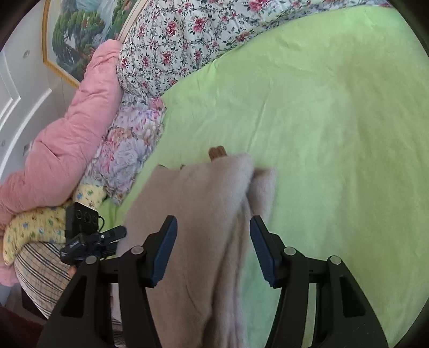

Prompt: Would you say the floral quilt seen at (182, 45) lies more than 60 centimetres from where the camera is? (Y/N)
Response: N

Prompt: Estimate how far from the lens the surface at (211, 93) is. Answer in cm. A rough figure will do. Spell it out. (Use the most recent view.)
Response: Forty-two centimetres

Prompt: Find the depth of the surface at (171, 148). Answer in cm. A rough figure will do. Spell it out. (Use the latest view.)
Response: Forty-seven centimetres

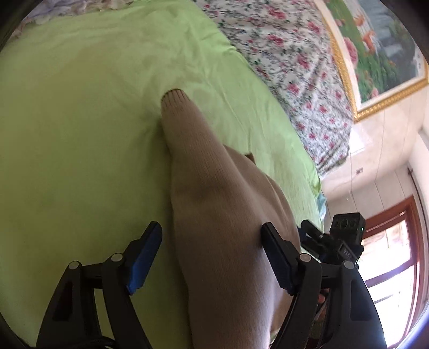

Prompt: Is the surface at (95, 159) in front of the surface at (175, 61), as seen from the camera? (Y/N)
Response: Y

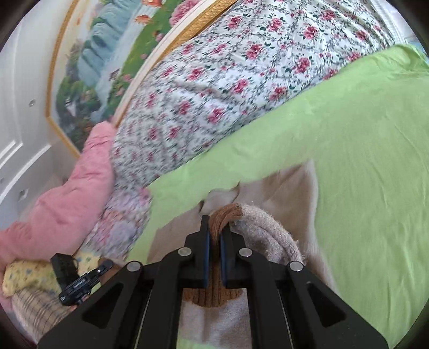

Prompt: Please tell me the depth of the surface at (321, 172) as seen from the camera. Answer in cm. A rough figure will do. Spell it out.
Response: Twenty-five centimetres

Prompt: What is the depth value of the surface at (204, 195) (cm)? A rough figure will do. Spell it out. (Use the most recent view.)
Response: Fifty-one centimetres

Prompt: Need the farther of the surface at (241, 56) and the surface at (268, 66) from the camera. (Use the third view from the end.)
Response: The surface at (241, 56)

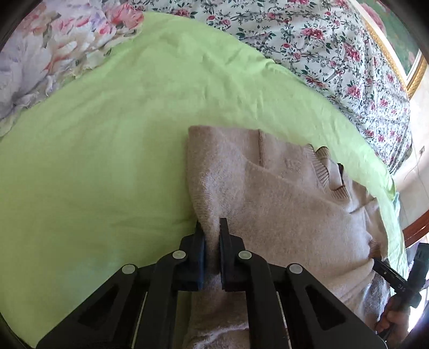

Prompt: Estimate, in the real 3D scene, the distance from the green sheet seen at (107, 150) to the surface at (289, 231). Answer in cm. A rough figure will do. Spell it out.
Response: Seventeen centimetres

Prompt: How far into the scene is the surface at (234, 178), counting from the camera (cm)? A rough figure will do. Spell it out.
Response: Thirteen centimetres

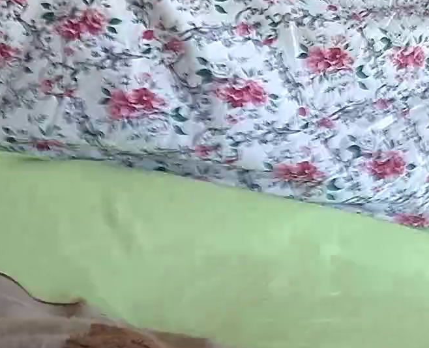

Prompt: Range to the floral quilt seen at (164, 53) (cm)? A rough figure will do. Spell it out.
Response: Forty-two centimetres

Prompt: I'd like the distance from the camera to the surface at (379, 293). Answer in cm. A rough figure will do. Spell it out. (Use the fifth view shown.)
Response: Forty centimetres

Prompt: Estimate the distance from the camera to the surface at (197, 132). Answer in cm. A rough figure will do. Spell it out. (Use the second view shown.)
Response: Fifteen centimetres

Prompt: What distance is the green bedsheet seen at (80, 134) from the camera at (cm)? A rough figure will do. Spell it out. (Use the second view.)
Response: Ten centimetres

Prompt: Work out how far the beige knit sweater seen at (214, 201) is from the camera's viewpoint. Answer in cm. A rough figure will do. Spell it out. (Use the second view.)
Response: Twelve centimetres

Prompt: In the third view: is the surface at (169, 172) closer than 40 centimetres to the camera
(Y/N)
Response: N

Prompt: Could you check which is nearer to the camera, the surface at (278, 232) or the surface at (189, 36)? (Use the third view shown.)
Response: The surface at (278, 232)

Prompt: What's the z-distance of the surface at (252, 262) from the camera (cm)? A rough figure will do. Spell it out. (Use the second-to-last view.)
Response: Seven centimetres

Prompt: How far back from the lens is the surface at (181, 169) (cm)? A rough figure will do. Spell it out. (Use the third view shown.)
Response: Sixty-four centimetres

